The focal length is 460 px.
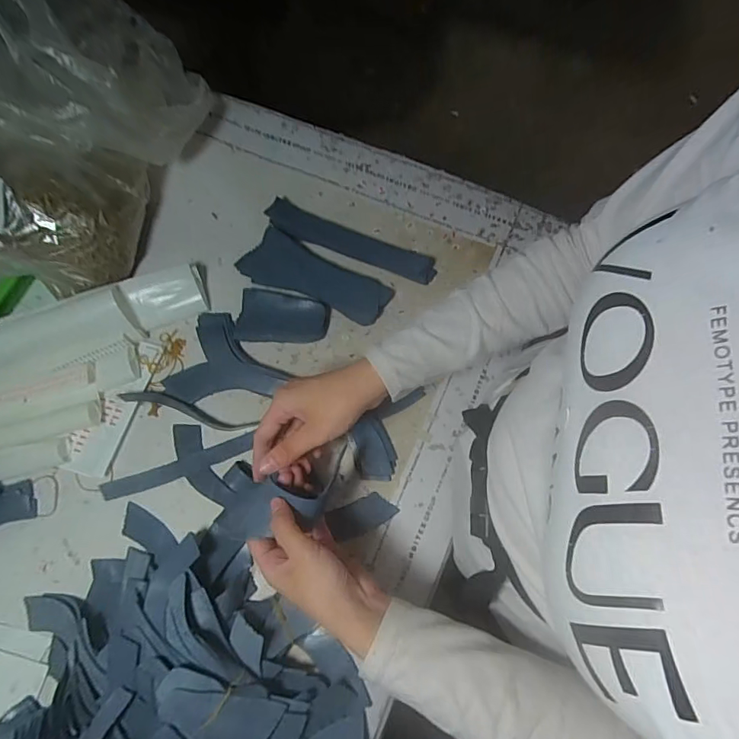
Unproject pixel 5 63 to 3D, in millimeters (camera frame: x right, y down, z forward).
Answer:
(-299, -252, 377)

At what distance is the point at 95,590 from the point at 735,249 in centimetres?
54.1

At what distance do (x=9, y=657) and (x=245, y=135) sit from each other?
608mm

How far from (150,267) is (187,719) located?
45.2 cm

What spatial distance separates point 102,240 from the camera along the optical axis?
0.47 m

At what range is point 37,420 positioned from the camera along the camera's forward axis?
461 millimetres

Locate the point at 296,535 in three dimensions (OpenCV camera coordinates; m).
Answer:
(-0.053, 0.122, 0.335)

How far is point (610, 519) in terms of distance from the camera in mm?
179

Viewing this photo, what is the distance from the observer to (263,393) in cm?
47.9

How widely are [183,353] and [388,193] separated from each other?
0.30 meters

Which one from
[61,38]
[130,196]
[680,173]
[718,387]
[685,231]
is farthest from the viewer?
[130,196]

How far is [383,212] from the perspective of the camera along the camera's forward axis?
547 mm

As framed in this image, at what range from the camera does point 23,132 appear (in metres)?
0.41

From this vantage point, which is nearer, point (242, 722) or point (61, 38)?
point (242, 722)

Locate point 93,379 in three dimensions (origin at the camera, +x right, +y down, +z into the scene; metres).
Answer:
(-0.285, 0.011, 0.473)

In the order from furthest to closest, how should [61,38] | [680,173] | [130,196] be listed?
[130,196] > [61,38] > [680,173]

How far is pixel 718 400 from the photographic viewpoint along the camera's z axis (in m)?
0.16

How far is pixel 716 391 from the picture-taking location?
0.16 m

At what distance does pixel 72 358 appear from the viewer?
0.47 m

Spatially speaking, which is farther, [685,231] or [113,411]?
[113,411]

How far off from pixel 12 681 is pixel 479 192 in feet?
2.25

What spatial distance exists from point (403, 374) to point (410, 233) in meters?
0.24

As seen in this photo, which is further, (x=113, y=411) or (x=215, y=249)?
(x=215, y=249)
